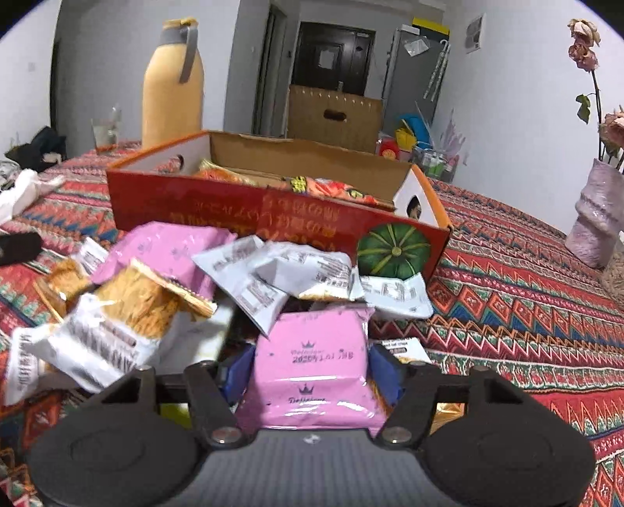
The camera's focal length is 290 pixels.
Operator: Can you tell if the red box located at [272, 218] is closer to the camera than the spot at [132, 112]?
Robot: yes
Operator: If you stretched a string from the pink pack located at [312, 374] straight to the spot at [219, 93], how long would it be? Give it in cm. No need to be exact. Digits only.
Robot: 286
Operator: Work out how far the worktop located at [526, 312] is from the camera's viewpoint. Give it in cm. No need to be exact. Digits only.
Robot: 25
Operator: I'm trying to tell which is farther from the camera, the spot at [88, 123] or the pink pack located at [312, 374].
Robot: spot at [88, 123]
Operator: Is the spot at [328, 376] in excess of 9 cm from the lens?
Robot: yes
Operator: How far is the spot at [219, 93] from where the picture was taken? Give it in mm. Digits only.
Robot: 2179
